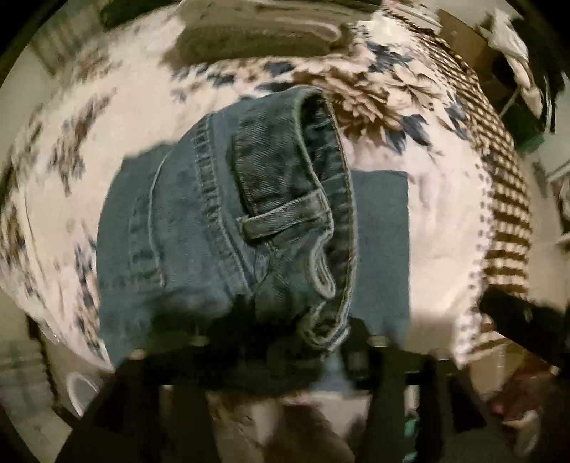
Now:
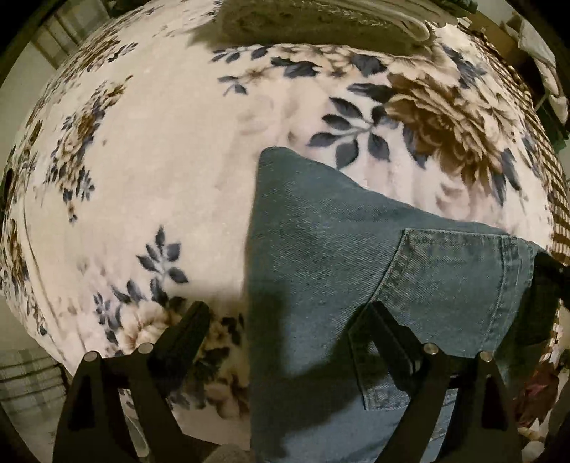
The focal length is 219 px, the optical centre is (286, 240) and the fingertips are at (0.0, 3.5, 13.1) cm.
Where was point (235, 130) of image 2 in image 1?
[175, 126]
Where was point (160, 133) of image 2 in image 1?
[130, 131]
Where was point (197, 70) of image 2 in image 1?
[159, 85]
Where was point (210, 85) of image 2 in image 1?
[165, 96]
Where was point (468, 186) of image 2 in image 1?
[353, 140]
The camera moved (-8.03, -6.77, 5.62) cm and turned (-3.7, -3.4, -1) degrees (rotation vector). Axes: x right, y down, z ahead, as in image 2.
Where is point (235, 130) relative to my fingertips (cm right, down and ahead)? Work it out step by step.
Same point in image 1: (175, 126)
Lens distortion: too large to triangulate
Depth by eye ~ 15.9 cm
Right of the camera ~ -4.1 cm
Down from the camera ~ -8.9 cm
From the fingertips = (right, down, depth) - fingertips = (-4.1, -8.9, 15.9) - (0.0, 3.5, 13.1) = (-4.1, -12.4, 2.8) cm
Between the fingers? no
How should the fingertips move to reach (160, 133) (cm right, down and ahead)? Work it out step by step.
Same point in image 1: (130, 131)
Lens distortion: too large to triangulate
Depth by eye ~ 16.2 cm
Right of the camera ~ -11.8 cm
Down from the camera ~ -10.0 cm
From the fingertips = (right, down, depth) - fingertips = (-11.8, -10.0, 16.2) - (0.0, 3.5, 13.1) = (-11.8, -13.5, 3.1) cm
Between the fingers? no
